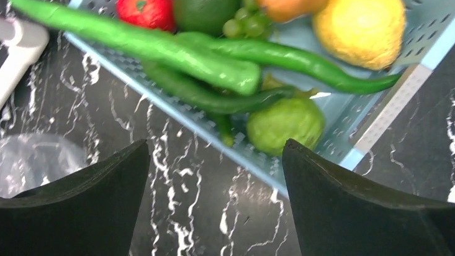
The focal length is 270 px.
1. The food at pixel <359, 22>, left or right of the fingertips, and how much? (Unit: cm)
right: 11.9 cm
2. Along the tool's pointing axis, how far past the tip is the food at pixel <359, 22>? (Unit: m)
0.112 m
